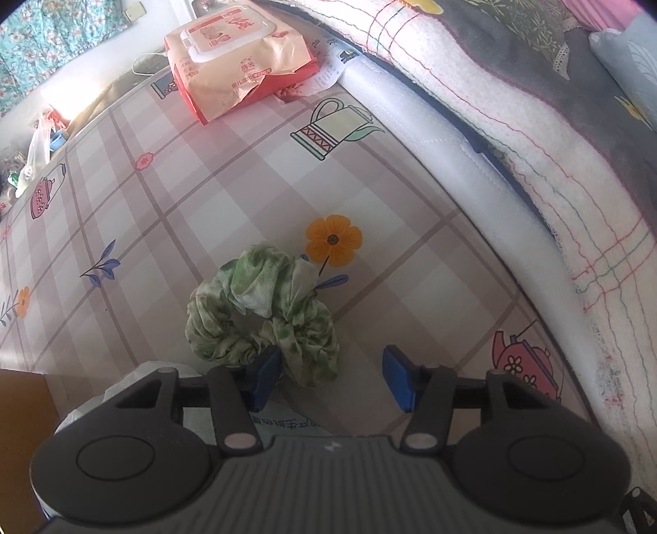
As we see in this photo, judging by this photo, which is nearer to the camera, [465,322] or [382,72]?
[465,322]

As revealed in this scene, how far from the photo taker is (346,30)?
7.45 inches

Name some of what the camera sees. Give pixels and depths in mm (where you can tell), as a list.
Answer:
- checked sheet (164, 197): 217 mm
- green scrunchie (263, 308): 145 mm
- cardboard box (20, 406)
- white plastic bag (122, 382)

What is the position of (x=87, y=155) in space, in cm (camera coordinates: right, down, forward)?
(-28.1, -14.3, 24.6)

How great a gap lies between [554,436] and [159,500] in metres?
0.087

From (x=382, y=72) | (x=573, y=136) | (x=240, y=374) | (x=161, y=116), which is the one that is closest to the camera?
(x=240, y=374)

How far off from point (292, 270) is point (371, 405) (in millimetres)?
90

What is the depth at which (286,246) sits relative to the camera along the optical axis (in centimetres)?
19.7

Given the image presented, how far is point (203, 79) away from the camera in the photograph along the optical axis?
0.189 meters

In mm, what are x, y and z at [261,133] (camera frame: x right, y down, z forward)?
(-58, -120, 226)

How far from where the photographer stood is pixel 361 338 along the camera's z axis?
178 millimetres

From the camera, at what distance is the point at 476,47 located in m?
0.147

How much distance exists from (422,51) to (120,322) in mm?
297

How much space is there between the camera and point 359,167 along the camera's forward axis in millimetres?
210

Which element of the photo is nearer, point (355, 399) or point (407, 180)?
point (355, 399)

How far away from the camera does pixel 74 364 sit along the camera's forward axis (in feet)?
0.603

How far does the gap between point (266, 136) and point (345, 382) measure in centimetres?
19.3

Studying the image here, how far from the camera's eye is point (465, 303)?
0.179 m
